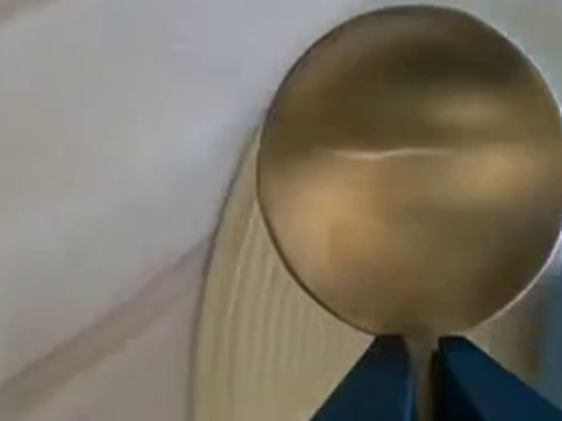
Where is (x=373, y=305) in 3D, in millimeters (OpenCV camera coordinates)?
(13, 13, 100)

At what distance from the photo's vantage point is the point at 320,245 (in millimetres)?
100

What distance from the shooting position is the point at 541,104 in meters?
0.100

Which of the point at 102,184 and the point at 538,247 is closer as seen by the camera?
the point at 538,247

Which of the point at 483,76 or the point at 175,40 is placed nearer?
the point at 483,76

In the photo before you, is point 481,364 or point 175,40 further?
point 175,40

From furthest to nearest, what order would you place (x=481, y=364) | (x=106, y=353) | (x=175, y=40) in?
(x=175, y=40), (x=106, y=353), (x=481, y=364)

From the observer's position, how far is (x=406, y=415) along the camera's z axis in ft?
0.250

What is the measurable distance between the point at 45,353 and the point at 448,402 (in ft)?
0.448

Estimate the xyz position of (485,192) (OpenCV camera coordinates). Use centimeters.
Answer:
(2.9, -0.2, 10.0)

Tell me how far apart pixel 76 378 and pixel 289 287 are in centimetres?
7.1

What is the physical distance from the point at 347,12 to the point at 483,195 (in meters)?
0.189

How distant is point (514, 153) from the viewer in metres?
0.100

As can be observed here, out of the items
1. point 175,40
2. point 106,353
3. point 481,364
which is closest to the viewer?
point 481,364

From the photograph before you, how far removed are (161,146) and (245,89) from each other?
0.038 meters

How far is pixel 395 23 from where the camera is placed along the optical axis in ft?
0.329

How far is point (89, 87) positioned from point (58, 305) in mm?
64

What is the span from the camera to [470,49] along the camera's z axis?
0.329ft

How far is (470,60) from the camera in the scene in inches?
3.94

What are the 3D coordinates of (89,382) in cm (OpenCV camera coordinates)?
(-5.1, 4.7, 19.8)

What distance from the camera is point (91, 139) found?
8.40 inches

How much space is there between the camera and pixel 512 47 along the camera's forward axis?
3.96 inches

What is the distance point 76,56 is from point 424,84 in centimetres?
14.3
